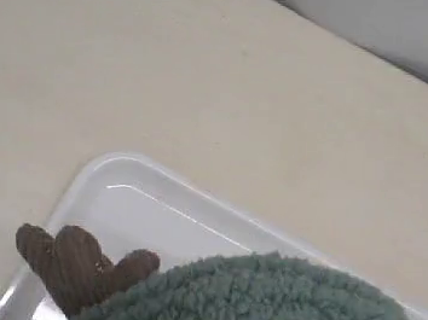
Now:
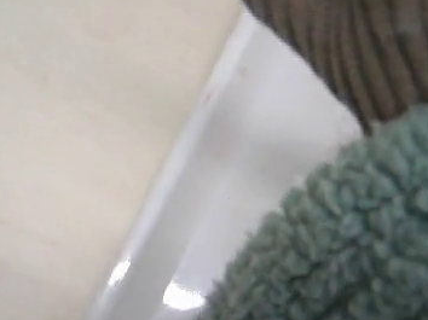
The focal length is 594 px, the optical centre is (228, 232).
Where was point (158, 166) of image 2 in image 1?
[6, 277]
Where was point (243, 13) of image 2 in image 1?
[70, 182]
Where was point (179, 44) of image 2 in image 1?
[26, 199]
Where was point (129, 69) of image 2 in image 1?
out of view
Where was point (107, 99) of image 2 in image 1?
out of view
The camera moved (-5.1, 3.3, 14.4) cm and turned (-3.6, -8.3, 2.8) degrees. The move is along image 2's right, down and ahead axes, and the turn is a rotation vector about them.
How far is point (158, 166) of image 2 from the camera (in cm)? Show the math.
Match in image 1: (6, 277)
Lens distortion: small
With the camera's turn undone = (6, 277) rotated by (3.6, 8.3, -2.8) degrees = (102, 247)
Shift in y = 247 - 166 = 81 px
Pixels from centre = 247 - 232 = 15 px
Depth = (focal length · move down - pixels from centre · move ahead) / shift = (594 · 3.3 - 15 · 14.4) / 81 = (1960.2 - 216) / 81 = 1744.2 / 81 = 21.5 cm
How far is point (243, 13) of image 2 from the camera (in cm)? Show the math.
Match in image 1: (70, 182)
Lens distortion: small
With the camera's turn undone = (70, 182) rotated by (3.6, 8.3, -2.8) degrees = (155, 152)
Shift in y = 152 - 13 = 139 px
Pixels from centre = 152 - 232 = -80 px
Depth = (focal length · move down - pixels from centre · move ahead) / shift = (594 · 3.3 - (-80) · 14.4) / 139 = (1960.2 - (-1152)) / 139 = 3112.2 / 139 = 22.4 cm
